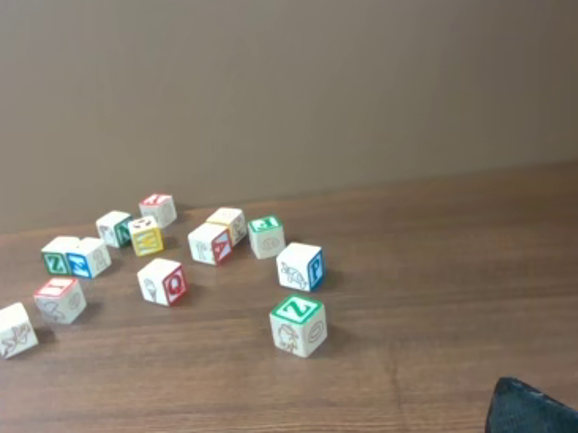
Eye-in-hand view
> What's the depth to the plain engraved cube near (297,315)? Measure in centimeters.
37.2
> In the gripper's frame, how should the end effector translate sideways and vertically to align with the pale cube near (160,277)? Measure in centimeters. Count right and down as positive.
[-7.4, 16.9]
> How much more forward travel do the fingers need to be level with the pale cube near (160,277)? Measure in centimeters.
31.9
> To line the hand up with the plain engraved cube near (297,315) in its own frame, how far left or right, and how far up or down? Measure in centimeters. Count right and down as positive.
[3.9, 15.0]
